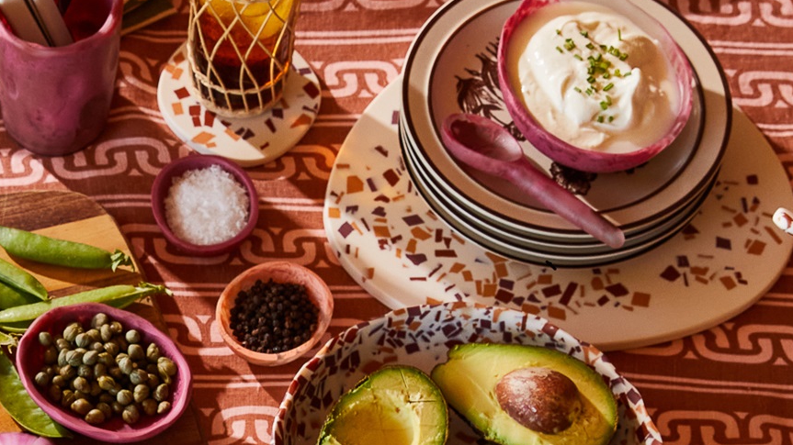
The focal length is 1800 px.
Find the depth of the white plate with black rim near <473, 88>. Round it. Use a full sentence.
The white plate with black rim near <473, 88> lies at roughly 41 inches from the camera.

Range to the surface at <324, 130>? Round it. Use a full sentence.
The z-distance from the camera to the surface at <324, 130> is 42 inches.

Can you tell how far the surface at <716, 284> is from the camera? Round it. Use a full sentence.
Judging by eye, the surface at <716, 284> is 40 inches from the camera.

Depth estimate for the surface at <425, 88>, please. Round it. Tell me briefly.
The depth at the surface at <425, 88> is 40 inches.

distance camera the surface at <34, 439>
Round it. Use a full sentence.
The surface at <34, 439> appears at a camera distance of 37 inches.

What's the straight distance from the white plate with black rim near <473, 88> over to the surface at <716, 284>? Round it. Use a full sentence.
As the crow flies, the white plate with black rim near <473, 88> to the surface at <716, 284> is 7 inches.

